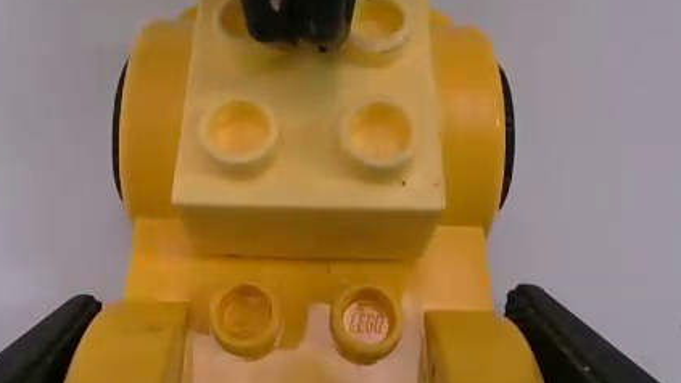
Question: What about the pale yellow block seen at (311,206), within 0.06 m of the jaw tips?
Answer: yes

